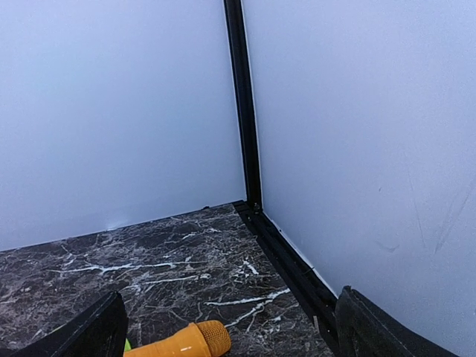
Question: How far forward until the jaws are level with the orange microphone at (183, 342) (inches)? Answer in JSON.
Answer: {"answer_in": 2.5}

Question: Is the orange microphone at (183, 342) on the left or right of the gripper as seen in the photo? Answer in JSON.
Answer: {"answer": "left"}

